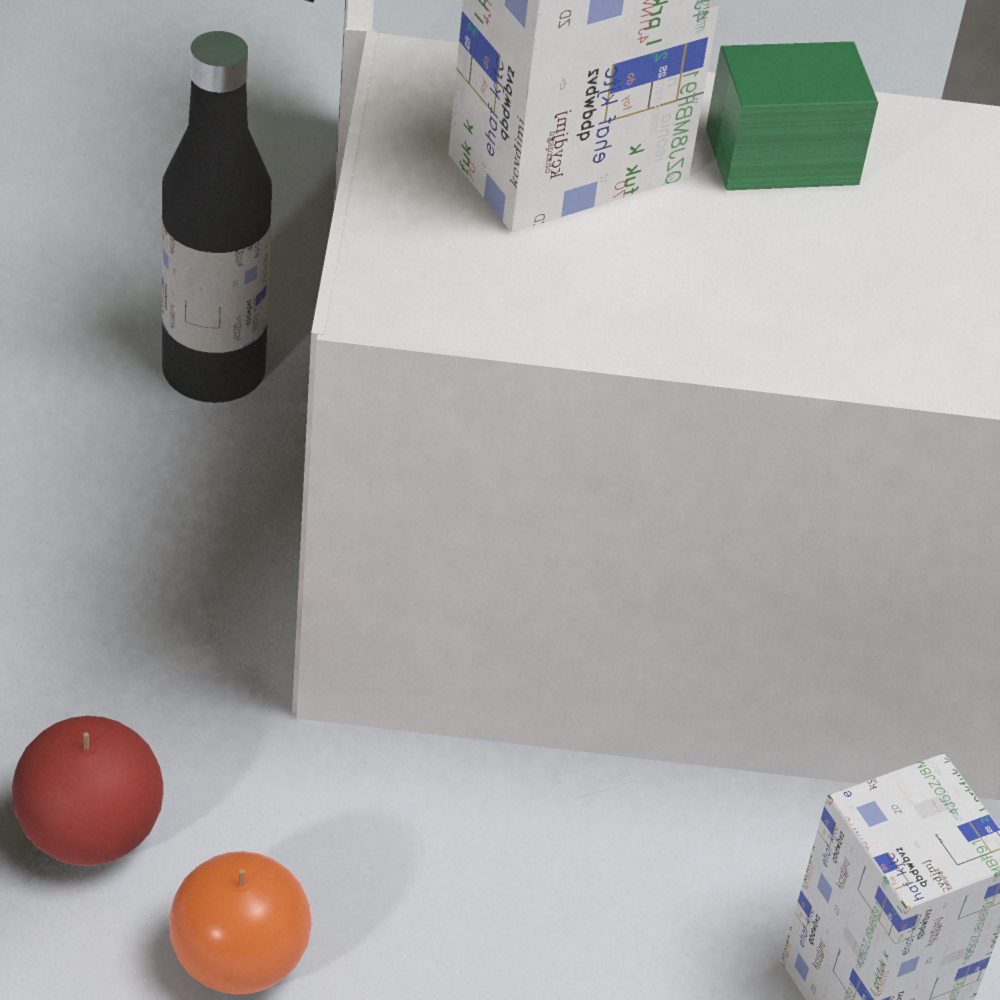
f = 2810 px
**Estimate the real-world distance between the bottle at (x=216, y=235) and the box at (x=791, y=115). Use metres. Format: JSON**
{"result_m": 0.35}

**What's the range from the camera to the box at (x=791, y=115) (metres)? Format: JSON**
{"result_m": 1.33}

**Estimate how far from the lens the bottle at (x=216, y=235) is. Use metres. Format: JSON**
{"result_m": 1.52}

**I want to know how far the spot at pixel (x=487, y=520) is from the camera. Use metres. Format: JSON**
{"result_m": 1.34}

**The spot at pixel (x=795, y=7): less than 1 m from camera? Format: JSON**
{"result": false}

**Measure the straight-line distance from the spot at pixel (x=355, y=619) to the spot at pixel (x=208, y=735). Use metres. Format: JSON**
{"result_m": 0.11}

